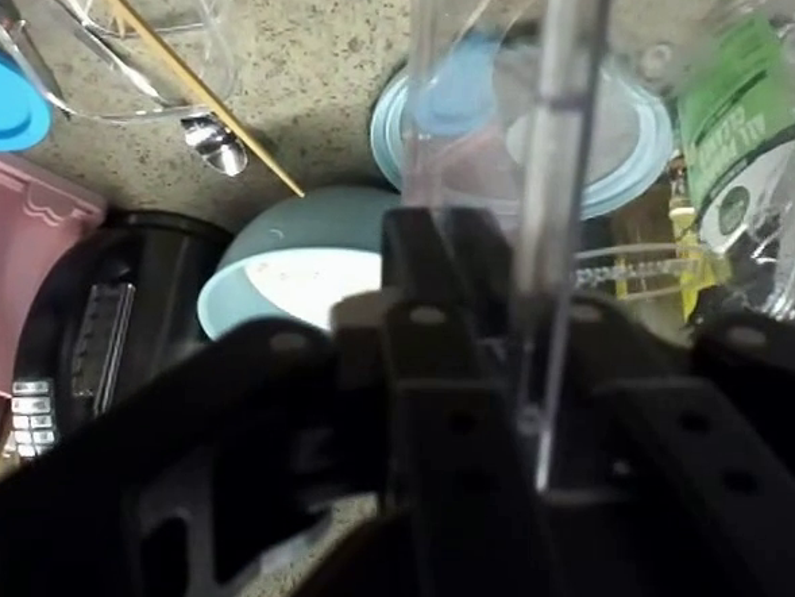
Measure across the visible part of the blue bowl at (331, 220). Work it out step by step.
Physical size ≈ 17.2 cm
Edge pixels: (205, 333), (385, 190)
Size in the image = sqrt((385 - 205)^2 + (333 - 190)^2) = 230 px
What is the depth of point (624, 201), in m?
0.669
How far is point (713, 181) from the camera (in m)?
0.499
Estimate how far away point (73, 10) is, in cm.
61.8
